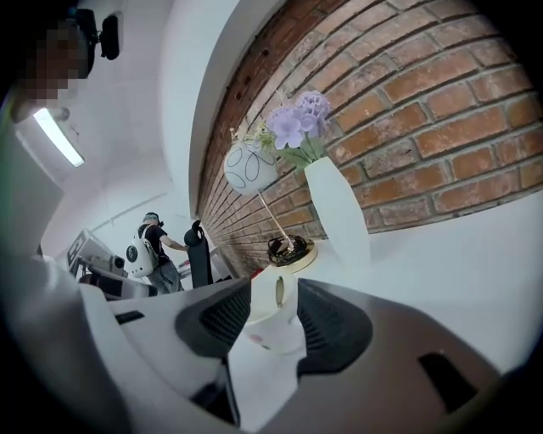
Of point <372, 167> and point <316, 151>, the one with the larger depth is point <372, 167>.
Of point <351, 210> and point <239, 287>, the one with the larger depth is point <351, 210>.
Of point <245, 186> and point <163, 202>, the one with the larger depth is point <163, 202>.
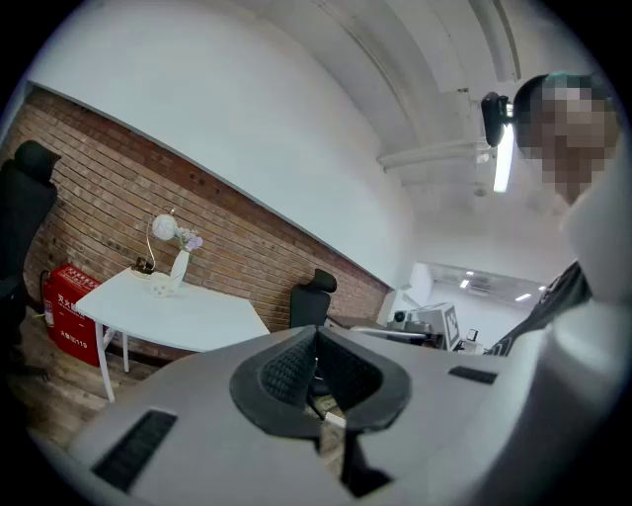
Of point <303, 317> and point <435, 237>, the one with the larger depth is point <435, 237>.
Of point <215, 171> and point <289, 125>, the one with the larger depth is point <289, 125>.
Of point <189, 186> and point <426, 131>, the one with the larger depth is point <426, 131>.
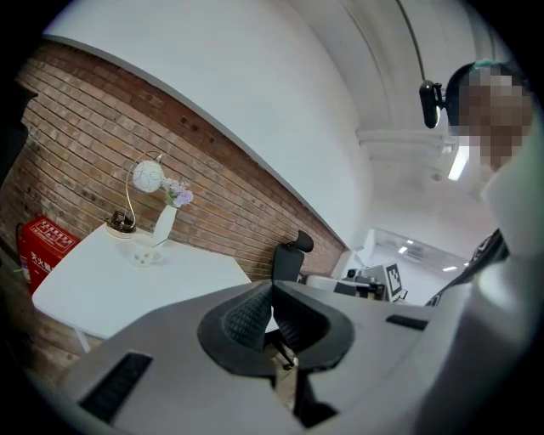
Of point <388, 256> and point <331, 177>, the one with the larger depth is point <388, 256>.
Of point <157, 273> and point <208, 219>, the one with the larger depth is point <208, 219>.
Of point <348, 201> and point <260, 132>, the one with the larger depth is point <348, 201>.
